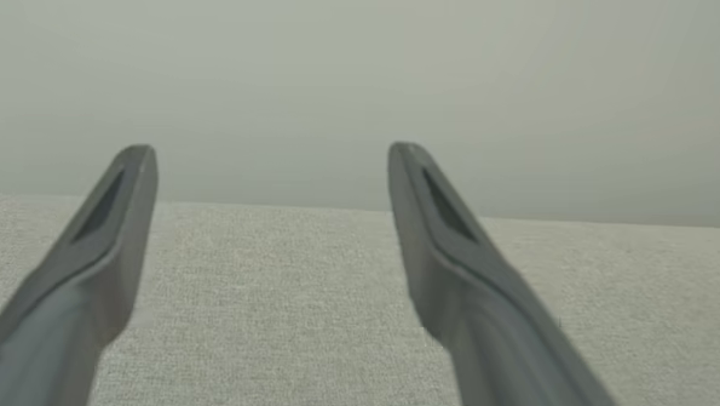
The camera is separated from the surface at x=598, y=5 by 27 inches.
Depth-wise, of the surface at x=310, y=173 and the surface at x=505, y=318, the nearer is the surface at x=505, y=318.
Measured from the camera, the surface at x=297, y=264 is 17 inches away.
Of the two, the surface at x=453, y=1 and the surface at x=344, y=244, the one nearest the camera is the surface at x=344, y=244.
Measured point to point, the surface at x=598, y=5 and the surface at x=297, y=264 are 19 inches apart.
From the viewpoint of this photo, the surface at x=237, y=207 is 20 inches away.
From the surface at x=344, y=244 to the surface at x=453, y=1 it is 14 inches.
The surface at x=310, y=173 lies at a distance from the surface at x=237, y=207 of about 10 inches.
